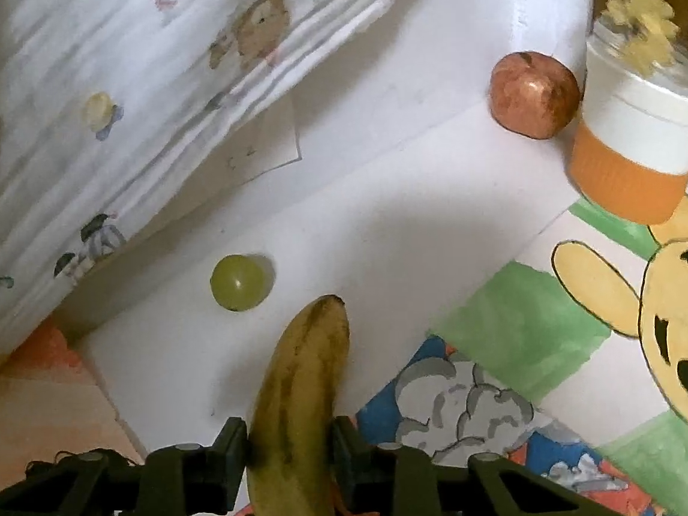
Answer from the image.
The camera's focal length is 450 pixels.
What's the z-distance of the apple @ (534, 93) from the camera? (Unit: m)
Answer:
0.225 meters
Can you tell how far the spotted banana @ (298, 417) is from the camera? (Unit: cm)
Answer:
13.2 centimeters
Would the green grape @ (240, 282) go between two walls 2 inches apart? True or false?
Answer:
True
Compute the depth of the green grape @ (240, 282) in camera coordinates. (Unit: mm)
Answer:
203 millimeters
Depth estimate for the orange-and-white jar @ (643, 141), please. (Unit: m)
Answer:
0.159 meters
